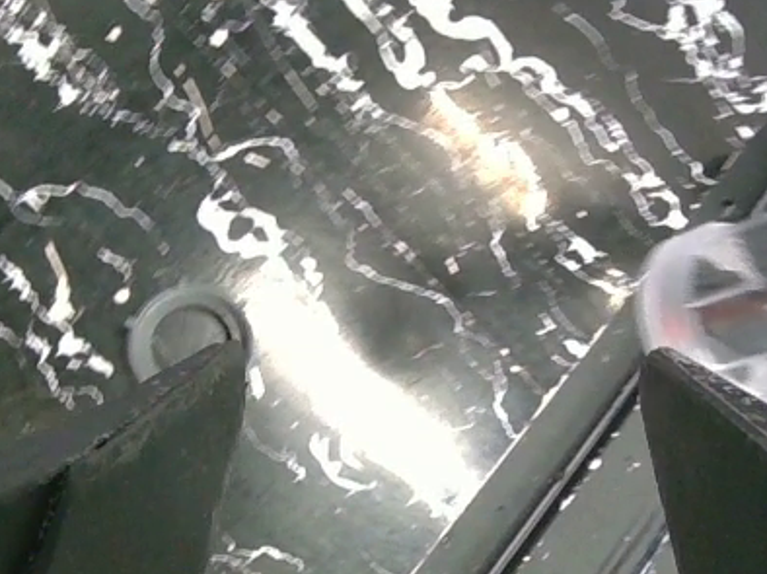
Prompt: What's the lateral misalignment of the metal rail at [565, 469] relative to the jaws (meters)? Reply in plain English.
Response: The lateral offset of the metal rail at [565, 469] from the gripper fingertips is 0.064 meters to the right.

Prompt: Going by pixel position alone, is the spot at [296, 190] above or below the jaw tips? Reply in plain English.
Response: In the photo, the spot at [296, 190] is above the jaw tips.

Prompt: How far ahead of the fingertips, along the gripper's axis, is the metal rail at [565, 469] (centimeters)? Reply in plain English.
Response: To be level with the metal rail at [565, 469], the gripper must still advance 10.2 centimeters.

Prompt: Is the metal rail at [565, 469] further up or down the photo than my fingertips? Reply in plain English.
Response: The metal rail at [565, 469] is further down in the photo.

